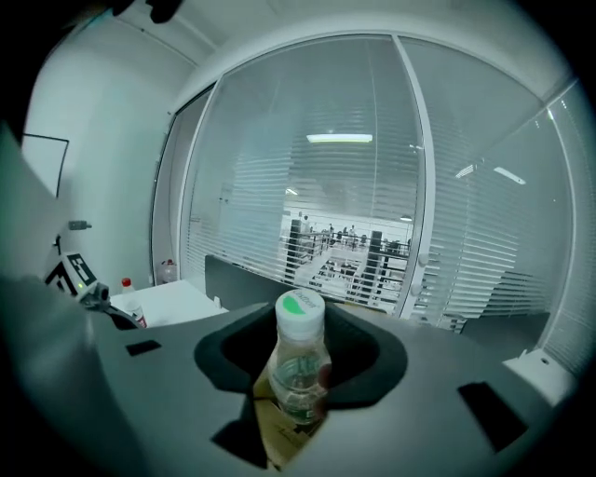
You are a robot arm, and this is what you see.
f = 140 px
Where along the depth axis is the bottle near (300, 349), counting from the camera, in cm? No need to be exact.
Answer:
9
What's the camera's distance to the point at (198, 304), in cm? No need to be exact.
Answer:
58
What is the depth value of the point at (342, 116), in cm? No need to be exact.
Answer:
43
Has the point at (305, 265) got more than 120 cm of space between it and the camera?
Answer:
no
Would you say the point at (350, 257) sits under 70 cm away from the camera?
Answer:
yes
